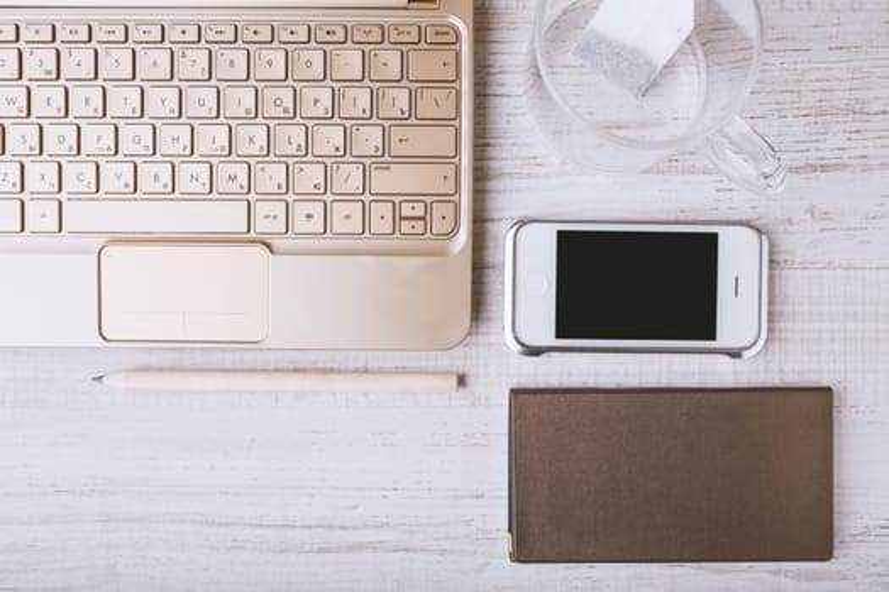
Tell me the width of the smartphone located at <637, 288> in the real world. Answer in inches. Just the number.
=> 2.3
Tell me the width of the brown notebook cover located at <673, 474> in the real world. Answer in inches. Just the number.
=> 3.1
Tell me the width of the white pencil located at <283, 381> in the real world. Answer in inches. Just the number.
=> 0.4
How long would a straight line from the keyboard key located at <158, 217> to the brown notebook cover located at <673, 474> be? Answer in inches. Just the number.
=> 10.5
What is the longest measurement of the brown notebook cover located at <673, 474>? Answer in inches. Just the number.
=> 6.0
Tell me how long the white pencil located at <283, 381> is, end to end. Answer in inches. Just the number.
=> 6.6
